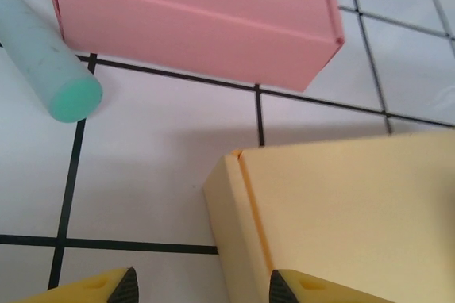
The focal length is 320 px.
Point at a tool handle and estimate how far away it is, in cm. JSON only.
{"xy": [34, 52], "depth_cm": 13.3}
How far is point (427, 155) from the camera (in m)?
0.157
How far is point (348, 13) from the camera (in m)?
0.257
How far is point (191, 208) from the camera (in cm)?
15.7
